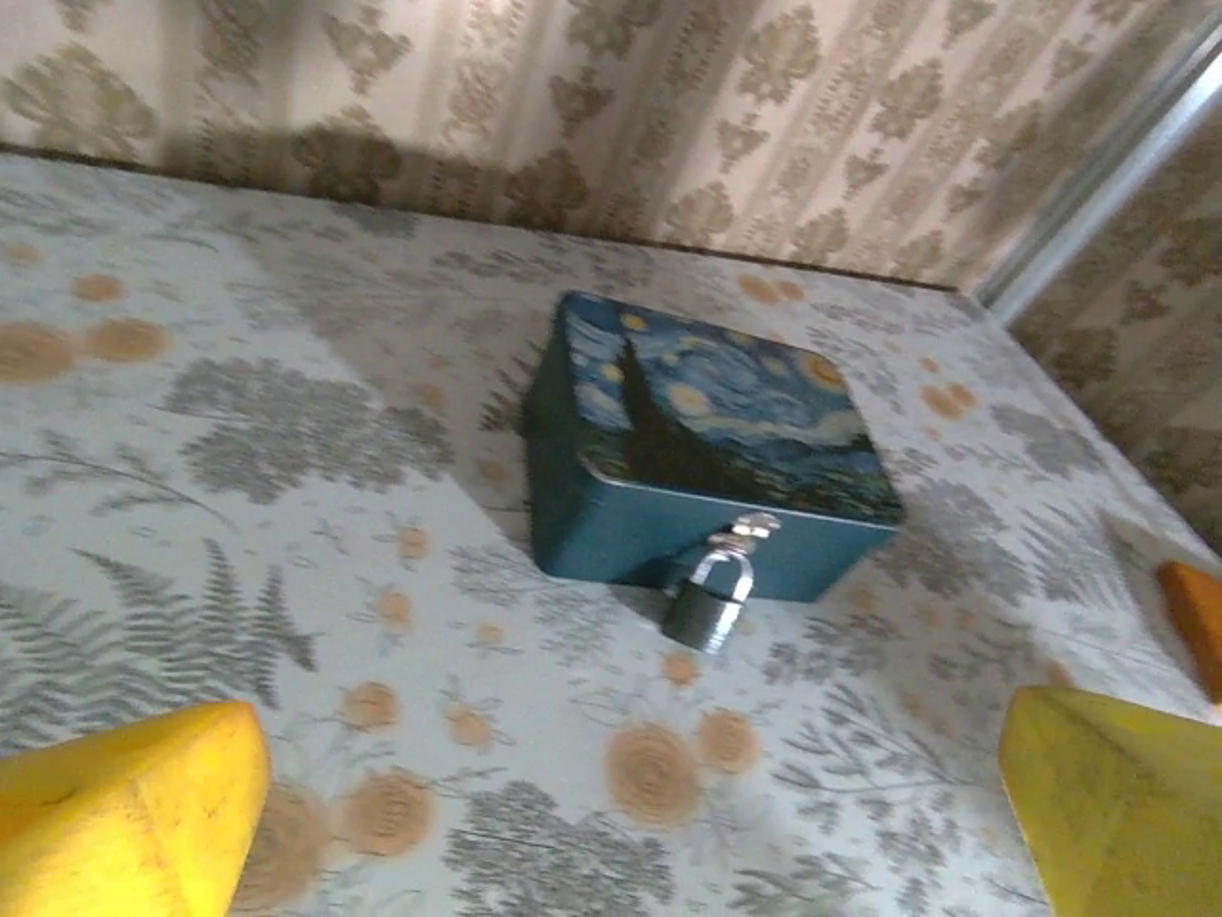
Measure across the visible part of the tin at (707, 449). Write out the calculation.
Real size ~ 18.9 cm
Opposite edges: (523, 429), (885, 469)
Size in the image = sqrt((885 - 523)**2 + (469 - 429)**2) = 364 px
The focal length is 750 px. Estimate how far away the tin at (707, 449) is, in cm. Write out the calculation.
Distance from the camera = focal length * real size / size in the image = 750 * 18.9 / 364 = 38.9 cm
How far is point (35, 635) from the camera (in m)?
0.253
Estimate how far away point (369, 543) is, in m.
0.327
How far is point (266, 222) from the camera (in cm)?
44.4
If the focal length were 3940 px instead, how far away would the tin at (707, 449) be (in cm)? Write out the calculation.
Distance from the camera = focal length * real size / size in the image = 3940 * 18.9 / 364 = 204.6 cm
